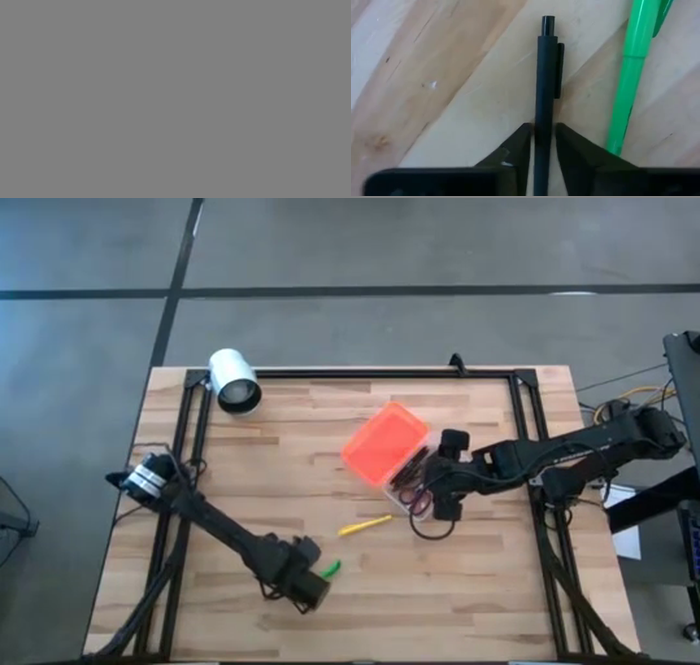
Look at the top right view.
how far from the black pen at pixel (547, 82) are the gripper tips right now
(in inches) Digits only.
1.4
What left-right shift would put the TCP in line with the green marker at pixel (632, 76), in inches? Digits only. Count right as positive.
1.7
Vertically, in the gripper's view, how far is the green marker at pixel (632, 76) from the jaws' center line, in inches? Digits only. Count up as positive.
1.4
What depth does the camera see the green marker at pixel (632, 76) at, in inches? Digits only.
3.4
